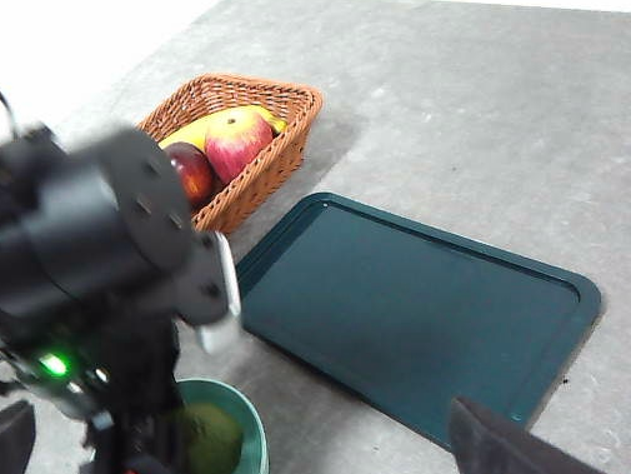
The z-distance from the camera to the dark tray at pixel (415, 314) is 42.9 cm.
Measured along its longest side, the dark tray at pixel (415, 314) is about 26.4 cm.
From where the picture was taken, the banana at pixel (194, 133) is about 61.2 cm away.
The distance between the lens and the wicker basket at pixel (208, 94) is 67.4 cm.
